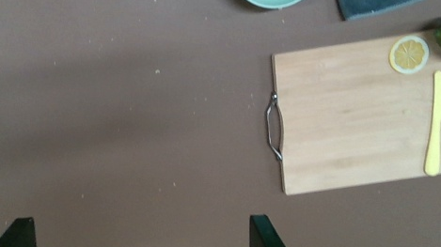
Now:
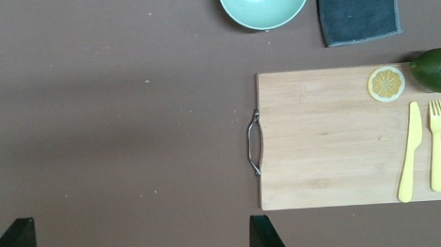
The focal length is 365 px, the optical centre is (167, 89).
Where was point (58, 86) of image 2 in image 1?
[64, 84]
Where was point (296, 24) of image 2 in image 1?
out of view
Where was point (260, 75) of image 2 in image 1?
[276, 56]
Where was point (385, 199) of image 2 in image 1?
[412, 174]
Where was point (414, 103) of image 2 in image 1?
[438, 73]
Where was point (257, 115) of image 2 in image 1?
[274, 97]
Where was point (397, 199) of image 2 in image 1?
[424, 173]
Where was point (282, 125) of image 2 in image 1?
[302, 106]
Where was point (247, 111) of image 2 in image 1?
[264, 94]
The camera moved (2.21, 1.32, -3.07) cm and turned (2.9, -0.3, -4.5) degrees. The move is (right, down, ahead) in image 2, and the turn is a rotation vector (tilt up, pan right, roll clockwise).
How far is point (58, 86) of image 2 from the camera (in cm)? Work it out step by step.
In image 1: (64, 84)
Lens distortion: small
With the camera's turn undone = (64, 84) rotated by (-2.9, 0.3, 4.5) degrees = (66, 94)
Shift in x = 66 - 58 = 8 px, too small to triangulate
Depth by eye ~ 60.2 cm
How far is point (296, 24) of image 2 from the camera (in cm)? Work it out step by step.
In image 1: out of view, so can't triangulate
Depth by eye ~ 58.0 cm
